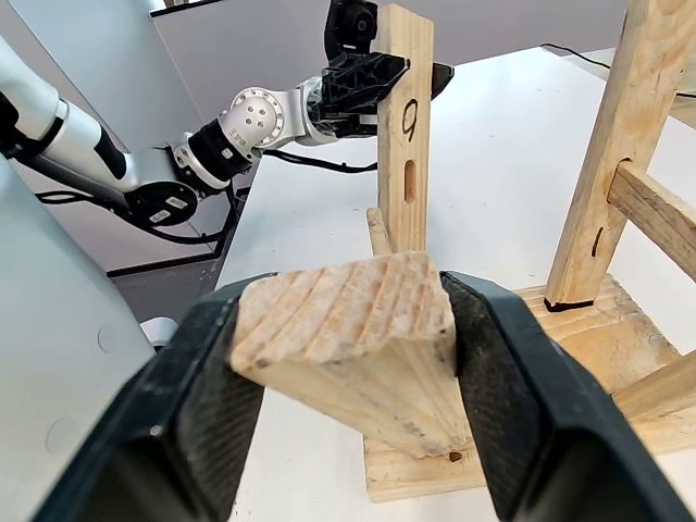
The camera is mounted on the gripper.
the surface at 516,263/the surface at 281,380 farther from lens ... The surface at 516,263
distance camera to the surface at 144,169 ... 35.1 cm
the surface at 597,150 range from camera ... 20.5 cm
real distance the surface at 364,79 to the surface at 597,150 ... 16.4 cm
